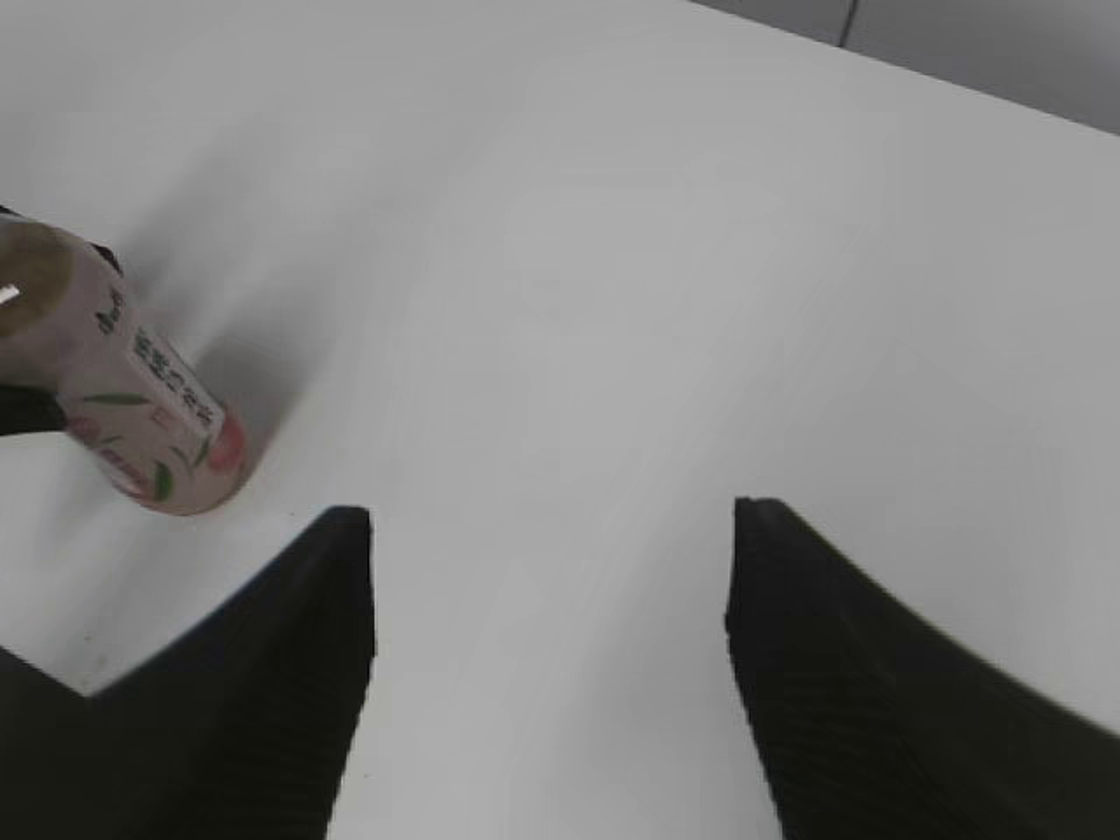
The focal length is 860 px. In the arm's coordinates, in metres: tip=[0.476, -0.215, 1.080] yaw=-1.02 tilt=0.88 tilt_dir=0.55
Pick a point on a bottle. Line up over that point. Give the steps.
Bottle: at (149, 403)
Where the gripper would land: (551, 736)
Error right in the picture ≈ -0.163 m
Error up in the picture ≈ 0.122 m
Picture right, in the arm's axes = (cos(yaw), sin(yaw)) = (cos(-1.02), sin(-1.02)) = (0.523, -0.852)
Picture up, in the arm's axes = (-sin(yaw), cos(yaw)) = (0.852, 0.523)
Move = error right · picture right + error up · picture up = -0.163 · (0.523, -0.852) + 0.122 · (0.852, 0.523) = (0.019, 0.203) m
Goal = tip + move = (0.476, -0.215) + (0.019, 0.203) = (0.495, -0.012) m
Length of the move = √(0.019² + 0.203²) = 0.204 m
Lined up to begin with (within 0.02 m)? 0.204 ≥ 0.02, so no
